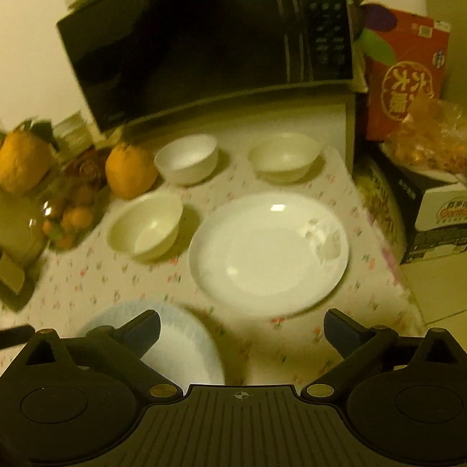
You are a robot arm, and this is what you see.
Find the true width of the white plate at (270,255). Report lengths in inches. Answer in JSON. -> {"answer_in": 7}
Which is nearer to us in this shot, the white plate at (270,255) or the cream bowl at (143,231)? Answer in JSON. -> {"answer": "white plate"}
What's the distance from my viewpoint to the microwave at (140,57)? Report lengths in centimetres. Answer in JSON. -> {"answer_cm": 30}
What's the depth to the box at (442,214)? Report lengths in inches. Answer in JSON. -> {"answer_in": 18}
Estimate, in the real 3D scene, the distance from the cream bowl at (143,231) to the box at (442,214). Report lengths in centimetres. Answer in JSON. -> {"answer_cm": 59}
